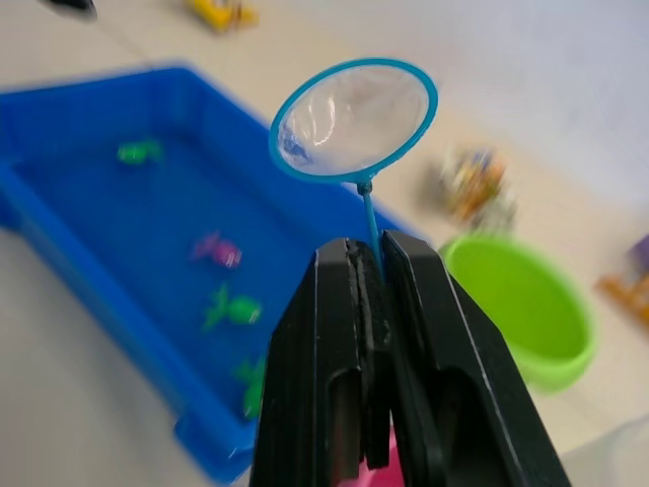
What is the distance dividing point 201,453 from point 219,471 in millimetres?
15

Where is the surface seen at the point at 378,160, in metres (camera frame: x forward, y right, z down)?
(0.161, 0.022, -0.032)

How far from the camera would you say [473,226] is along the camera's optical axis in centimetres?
45.3

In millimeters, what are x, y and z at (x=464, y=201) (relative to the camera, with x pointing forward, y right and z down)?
(455, 161, -44)

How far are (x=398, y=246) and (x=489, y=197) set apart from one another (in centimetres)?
42.1

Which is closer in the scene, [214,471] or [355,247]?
[355,247]

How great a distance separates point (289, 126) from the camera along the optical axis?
0.178 m

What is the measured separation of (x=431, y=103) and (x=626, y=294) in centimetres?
47.0

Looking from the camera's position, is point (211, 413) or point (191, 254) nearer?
point (211, 413)

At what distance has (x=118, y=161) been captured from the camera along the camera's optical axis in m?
0.348

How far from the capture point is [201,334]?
0.882 feet

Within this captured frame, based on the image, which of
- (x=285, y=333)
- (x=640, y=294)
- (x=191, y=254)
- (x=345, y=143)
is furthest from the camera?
(x=640, y=294)

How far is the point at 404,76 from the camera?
0.570 ft

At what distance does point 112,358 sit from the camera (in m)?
0.251

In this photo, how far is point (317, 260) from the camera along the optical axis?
0.249ft

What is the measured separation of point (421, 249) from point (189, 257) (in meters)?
0.264

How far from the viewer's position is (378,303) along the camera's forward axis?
6.8 centimetres
